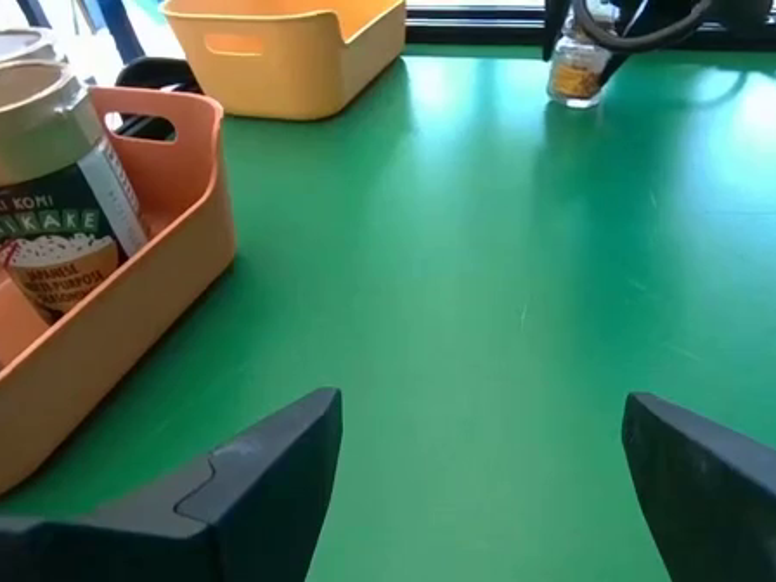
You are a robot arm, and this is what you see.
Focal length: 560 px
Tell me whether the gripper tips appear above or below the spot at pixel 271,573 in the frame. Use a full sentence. The gripper tips appear above the spot at pixel 271,573 in the frame.
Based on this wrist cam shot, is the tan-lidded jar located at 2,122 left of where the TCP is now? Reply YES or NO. YES
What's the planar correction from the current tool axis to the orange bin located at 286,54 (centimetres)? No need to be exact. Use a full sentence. To line the gripper up with the orange bin located at 286,54 in its own frame, it should move 11 centimetres left and 10 centimetres up.
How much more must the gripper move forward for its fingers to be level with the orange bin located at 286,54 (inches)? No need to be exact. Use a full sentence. Along the tool axis, the orange bin located at 286,54 sits beyond the tool tip by 13 inches.
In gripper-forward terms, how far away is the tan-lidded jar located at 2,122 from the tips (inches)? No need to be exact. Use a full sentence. The gripper's remaining advance to be level with the tan-lidded jar located at 2,122 is 4 inches.
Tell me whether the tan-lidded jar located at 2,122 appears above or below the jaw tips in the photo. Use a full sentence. In the photo, the tan-lidded jar located at 2,122 is above the jaw tips.
